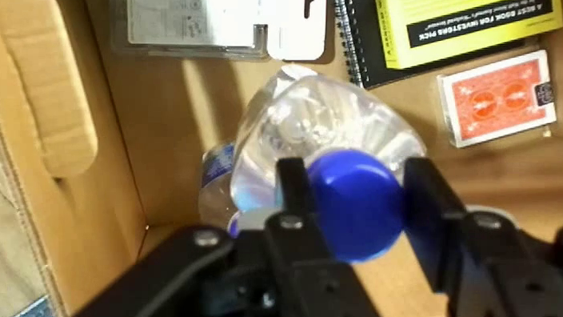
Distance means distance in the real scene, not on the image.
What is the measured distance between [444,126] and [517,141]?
67 mm

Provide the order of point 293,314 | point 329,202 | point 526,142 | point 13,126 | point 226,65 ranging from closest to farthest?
point 293,314, point 329,202, point 13,126, point 226,65, point 526,142

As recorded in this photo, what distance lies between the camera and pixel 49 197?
29.2cm

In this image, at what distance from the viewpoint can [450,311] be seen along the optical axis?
0.470ft

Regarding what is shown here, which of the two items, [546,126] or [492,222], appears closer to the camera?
[492,222]

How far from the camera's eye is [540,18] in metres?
0.48

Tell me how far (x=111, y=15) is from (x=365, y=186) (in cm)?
36.1

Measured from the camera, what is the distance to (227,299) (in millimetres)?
118

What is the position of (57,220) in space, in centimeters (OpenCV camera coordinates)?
(-11.4, 3.1, 29.4)

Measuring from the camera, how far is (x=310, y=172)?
0.17 metres

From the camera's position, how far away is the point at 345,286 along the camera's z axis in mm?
100

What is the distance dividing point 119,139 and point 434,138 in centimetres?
28.1

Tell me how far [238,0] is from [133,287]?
15.74 inches

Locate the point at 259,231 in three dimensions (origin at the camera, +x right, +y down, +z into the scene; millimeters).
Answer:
(-5, 17, 134)

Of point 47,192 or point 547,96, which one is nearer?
point 47,192

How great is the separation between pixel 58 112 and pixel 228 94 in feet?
0.73

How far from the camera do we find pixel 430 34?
1.573 ft

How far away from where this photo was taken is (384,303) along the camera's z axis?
322 millimetres

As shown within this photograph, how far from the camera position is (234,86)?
0.51 meters

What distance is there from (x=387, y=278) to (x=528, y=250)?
231mm

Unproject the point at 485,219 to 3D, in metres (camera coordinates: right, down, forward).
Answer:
(0.045, 0.014, 0.133)

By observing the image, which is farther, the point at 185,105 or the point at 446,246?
the point at 185,105

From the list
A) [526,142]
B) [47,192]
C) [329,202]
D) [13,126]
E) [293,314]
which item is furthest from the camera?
[526,142]
